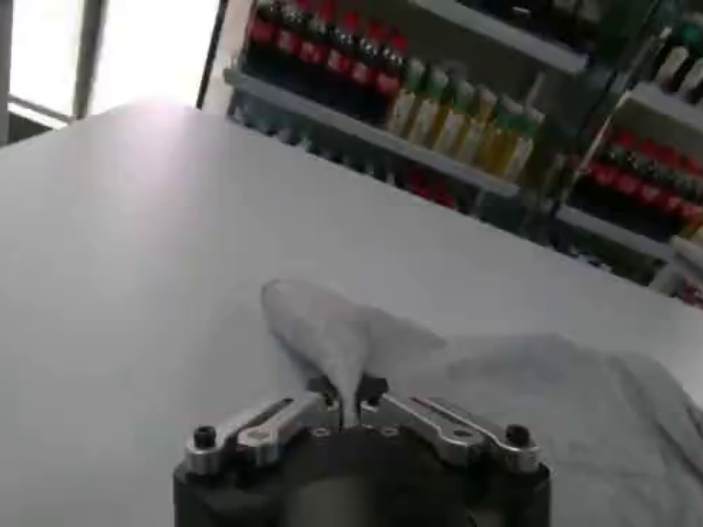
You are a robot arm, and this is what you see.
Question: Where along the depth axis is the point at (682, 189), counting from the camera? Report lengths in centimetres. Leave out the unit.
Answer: 142.4

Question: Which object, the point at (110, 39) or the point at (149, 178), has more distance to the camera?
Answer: point at (110, 39)

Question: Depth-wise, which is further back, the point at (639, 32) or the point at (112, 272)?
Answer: point at (639, 32)

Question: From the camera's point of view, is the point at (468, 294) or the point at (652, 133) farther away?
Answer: point at (652, 133)

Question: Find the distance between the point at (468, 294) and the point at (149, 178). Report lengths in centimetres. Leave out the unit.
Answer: 29.4

